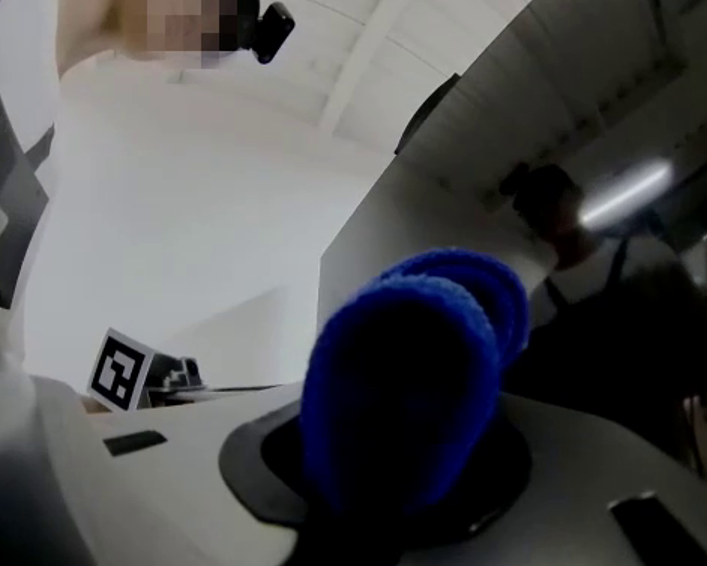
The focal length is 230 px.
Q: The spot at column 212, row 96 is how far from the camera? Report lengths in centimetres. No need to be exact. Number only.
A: 109
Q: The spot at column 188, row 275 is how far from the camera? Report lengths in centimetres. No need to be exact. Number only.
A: 76
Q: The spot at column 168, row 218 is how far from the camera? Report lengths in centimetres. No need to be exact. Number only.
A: 79
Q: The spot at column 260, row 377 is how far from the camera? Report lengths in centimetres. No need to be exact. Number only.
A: 75
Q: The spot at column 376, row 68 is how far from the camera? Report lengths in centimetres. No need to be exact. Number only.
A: 109
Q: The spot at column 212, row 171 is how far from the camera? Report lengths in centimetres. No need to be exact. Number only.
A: 94
